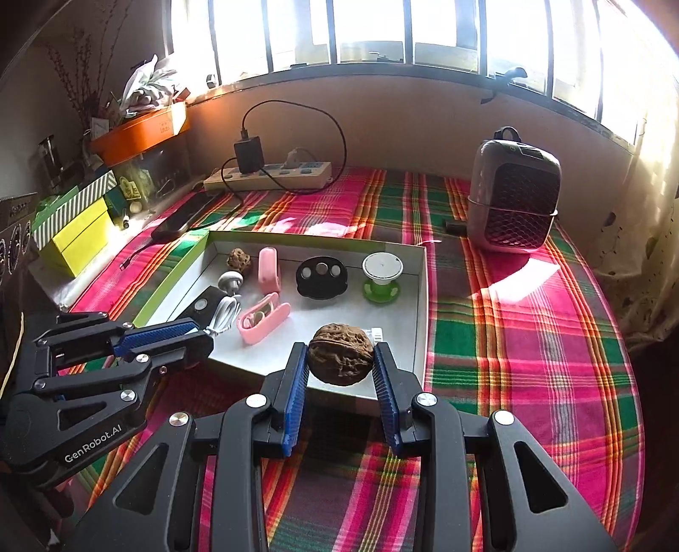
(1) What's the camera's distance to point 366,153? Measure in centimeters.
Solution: 47.2
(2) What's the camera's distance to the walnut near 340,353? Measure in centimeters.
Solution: 10.8
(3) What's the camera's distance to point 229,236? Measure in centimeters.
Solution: 27.6
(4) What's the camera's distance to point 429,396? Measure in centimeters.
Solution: 7.8
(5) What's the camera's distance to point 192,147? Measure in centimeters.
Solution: 53.3
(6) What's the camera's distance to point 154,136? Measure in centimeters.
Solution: 38.3
